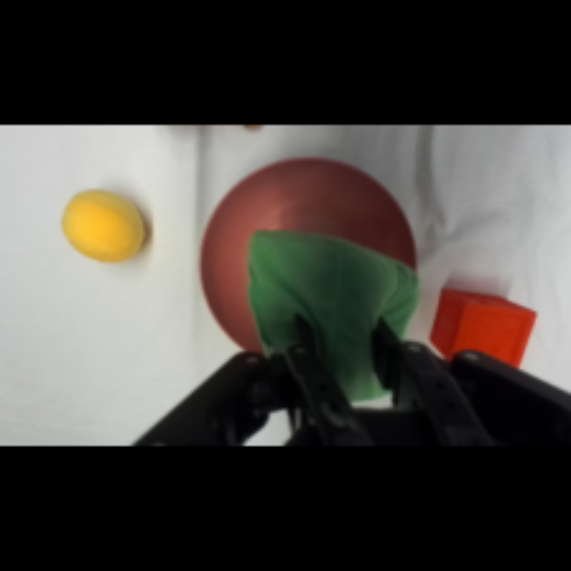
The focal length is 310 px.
Along the viewing direction, how far away is the orange-red block located at (483, 325)? Answer: Roughly 0.252 meters from the viewpoint.
Do you think the yellow ball located at (105, 225) or the green triangle located at (335, 304) is closer to the camera? Answer: The green triangle is closest.
Judge whether the pink bowl located at (281, 210) lies more than 0.1 meters away from the camera. Reply YES or NO. Answer: YES
Find the depth of point (1, 233). Answer: Maybe 0.340 meters.
Between point (21, 151) and point (483, 299), which is further from where the shot was taken? Answer: It's point (21, 151).
which one is more distant point (500, 146) or point (52, 279) Answer: Point (52, 279).
What is the depth value of point (228, 373)? Answer: Roughly 0.105 meters.
Guess how far point (26, 177) is from the lens. Answer: Somewhere near 0.323 meters.
